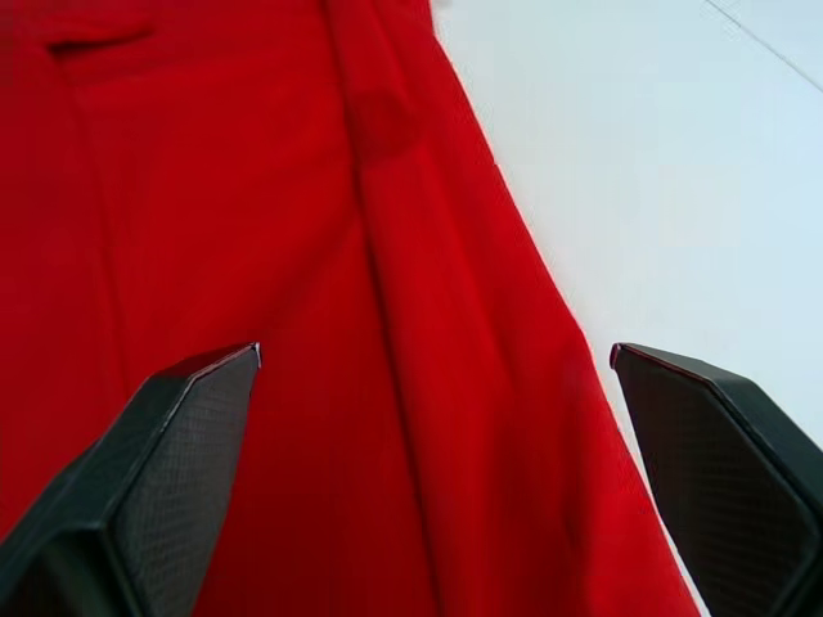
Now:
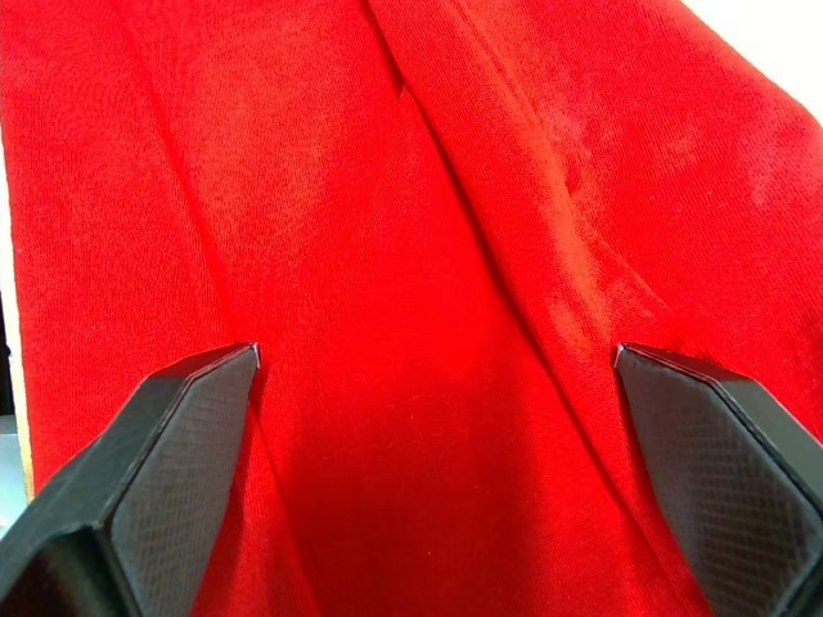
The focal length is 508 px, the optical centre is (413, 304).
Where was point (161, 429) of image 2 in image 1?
on the gripper
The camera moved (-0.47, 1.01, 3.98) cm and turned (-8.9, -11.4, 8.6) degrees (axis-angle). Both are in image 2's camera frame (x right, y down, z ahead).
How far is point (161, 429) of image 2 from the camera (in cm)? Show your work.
Match in image 1: it moves with the camera, so can't triangulate
Depth ~ 6.4 cm
